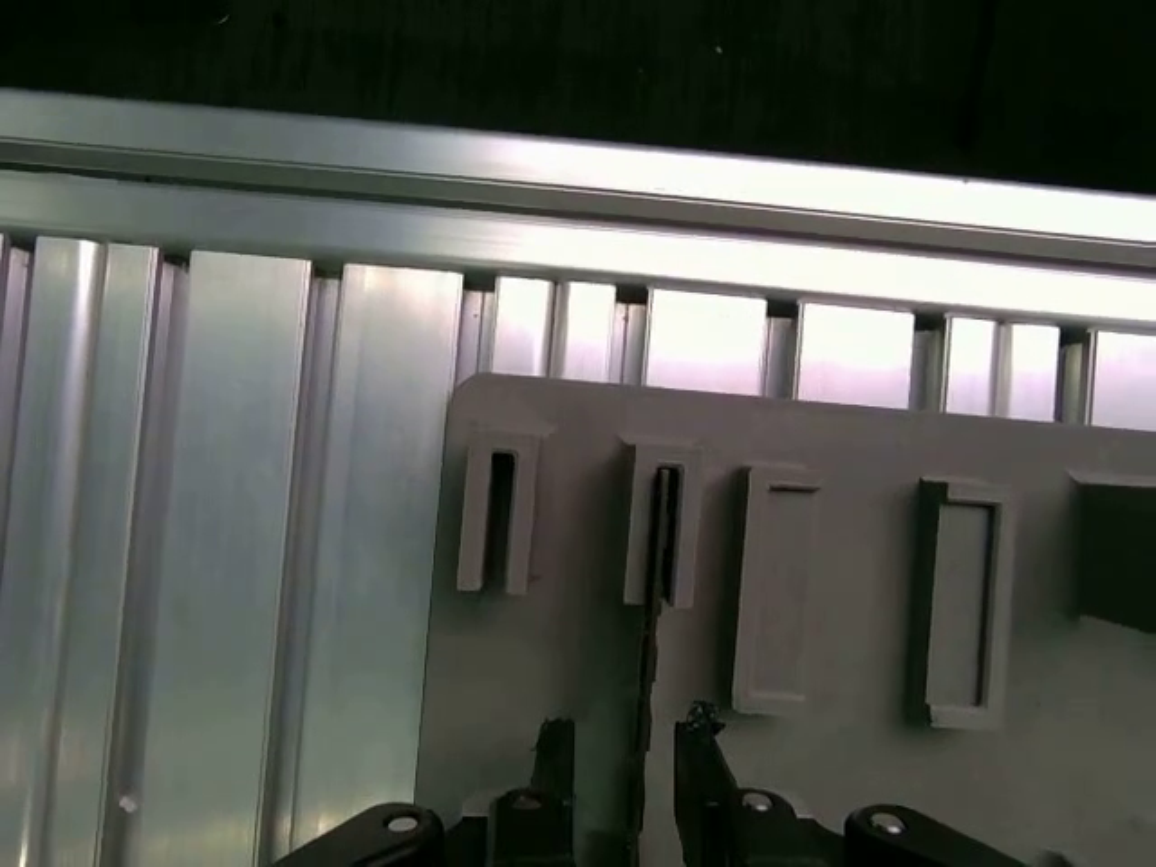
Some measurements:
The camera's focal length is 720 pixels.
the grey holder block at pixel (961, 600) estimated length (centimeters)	5.8
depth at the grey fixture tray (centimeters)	17.9
